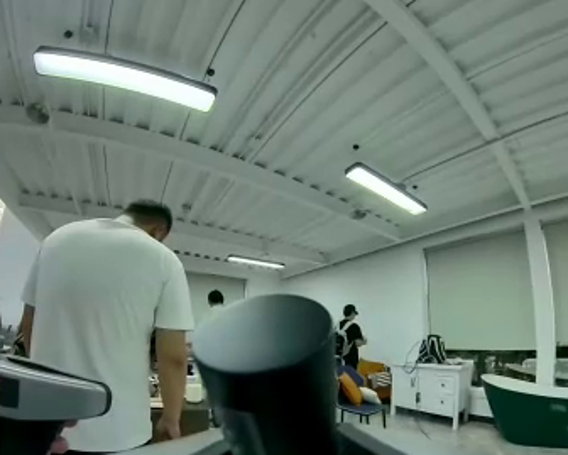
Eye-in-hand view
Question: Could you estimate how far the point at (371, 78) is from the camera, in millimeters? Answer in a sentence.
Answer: Measured from the camera, the point at (371, 78) is 1697 mm away.

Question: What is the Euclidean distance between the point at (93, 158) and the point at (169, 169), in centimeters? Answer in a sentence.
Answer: The distance from the point at (93, 158) to the point at (169, 169) is 83.7 cm.

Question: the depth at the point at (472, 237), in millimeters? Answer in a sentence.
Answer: The camera is separated from the point at (472, 237) by 3086 mm.

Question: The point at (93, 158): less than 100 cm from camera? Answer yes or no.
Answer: No.

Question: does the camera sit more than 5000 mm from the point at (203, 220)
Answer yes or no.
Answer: No.

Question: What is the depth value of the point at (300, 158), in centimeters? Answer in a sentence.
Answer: From where the picture was taken, the point at (300, 158) is about 257.6 cm away.

